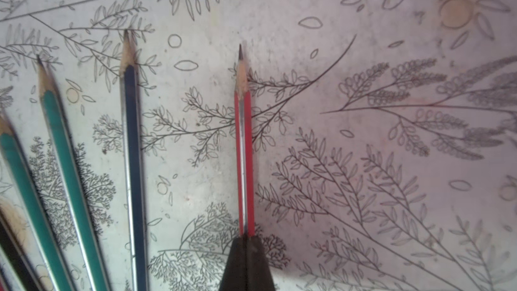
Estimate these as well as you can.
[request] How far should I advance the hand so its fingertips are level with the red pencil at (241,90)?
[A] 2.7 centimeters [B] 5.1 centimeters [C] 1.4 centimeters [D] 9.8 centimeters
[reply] [A]
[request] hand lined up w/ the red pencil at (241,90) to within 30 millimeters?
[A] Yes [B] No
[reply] [B]
